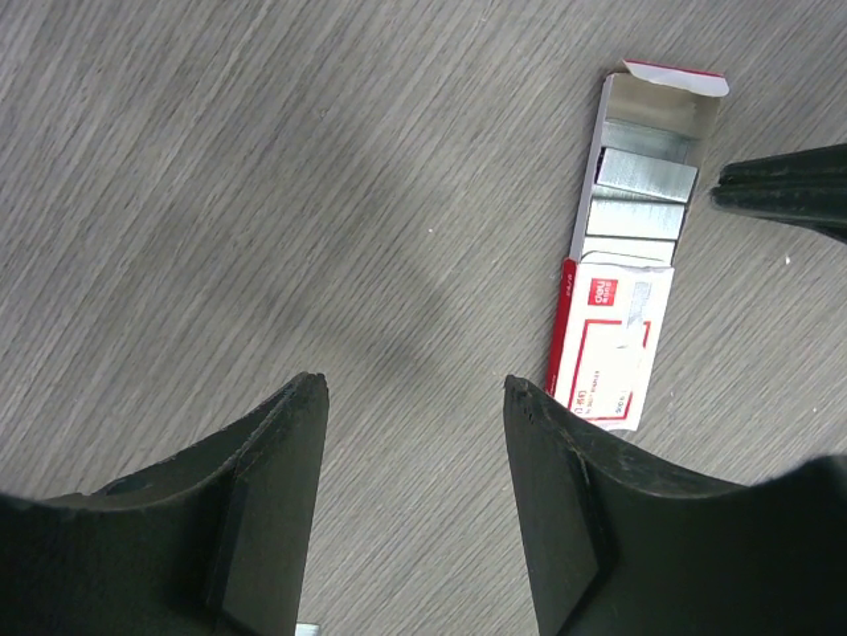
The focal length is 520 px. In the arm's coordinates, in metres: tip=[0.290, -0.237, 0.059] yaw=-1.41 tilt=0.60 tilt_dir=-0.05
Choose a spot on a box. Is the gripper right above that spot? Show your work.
Box: at (657, 115)
Where the gripper would land: (397, 336)
Error right in the image ≈ 0.087 m
Error up in the image ≈ 0.076 m
Image right, in the arm's axes = (cos(yaw), sin(yaw)) = (cos(-1.41), sin(-1.41)) = (0.160, -0.987)
Image up, in the arm's axes = (-sin(yaw), cos(yaw)) = (0.987, 0.160)
Move = error right * image right + error up * image up = 0.087 * (0.160, -0.987) + 0.076 * (0.987, 0.160) = (0.089, -0.074) m
New position = tip + move = (0.290, -0.237) + (0.089, -0.074) = (0.379, -0.311) m
Length of the move = sqrt(0.089^2 + (-0.074)^2) = 0.116 m
Lined up (within 0.02 m)? 0.116 >= 0.02, so no
